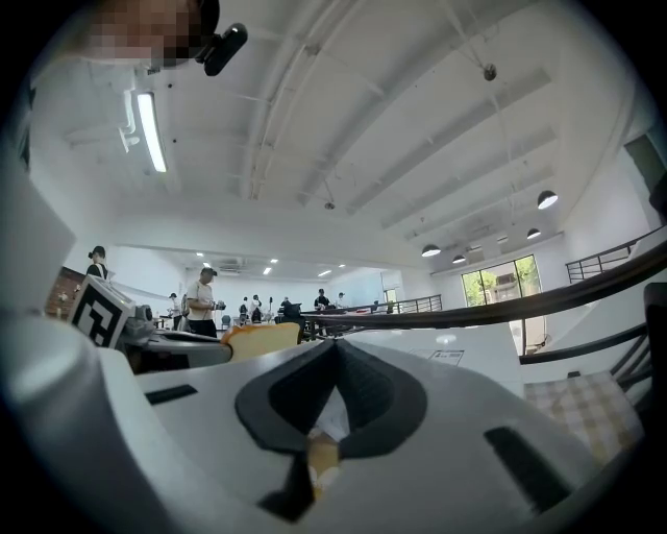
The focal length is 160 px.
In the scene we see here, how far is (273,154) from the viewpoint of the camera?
7.095ft

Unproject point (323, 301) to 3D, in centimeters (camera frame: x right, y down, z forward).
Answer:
(-32.0, 120.2, 458.9)

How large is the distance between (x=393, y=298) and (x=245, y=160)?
567.6 centimetres

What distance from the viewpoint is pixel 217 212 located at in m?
2.816

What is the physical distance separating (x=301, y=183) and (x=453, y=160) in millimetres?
3394

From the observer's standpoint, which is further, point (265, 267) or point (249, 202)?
point (265, 267)

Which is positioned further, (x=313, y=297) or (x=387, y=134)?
(x=313, y=297)

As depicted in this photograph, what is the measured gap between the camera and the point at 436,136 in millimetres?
2142

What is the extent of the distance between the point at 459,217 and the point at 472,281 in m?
2.460

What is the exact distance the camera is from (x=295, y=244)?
3635 mm

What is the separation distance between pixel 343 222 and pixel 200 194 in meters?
3.681

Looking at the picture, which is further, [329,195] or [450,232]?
[450,232]

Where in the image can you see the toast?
(261, 337)

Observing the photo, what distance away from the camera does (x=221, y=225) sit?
283.1cm

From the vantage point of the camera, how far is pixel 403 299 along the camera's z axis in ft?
16.526

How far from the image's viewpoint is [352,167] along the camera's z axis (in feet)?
9.708

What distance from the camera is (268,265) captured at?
17.126ft

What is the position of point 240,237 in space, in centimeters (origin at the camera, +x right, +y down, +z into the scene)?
(-198.0, -51.4, 299.9)
